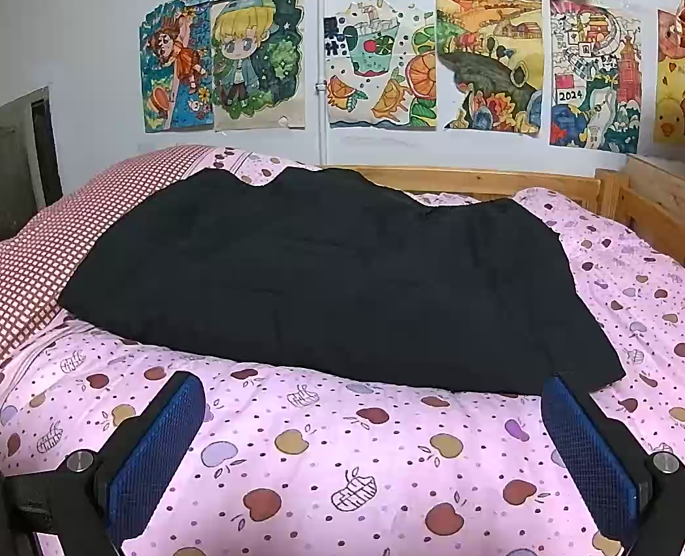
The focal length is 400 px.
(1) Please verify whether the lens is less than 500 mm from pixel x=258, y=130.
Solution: No.
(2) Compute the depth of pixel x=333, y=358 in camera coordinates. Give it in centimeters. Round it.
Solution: Approx. 30 cm.
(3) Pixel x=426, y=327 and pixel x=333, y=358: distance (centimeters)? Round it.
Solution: Approx. 7 cm.
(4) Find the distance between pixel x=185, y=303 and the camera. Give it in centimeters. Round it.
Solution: Approx. 33 cm.
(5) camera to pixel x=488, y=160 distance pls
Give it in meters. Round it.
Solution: Approx. 0.90 m.
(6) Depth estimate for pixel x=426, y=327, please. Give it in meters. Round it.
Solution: Approx. 0.29 m.
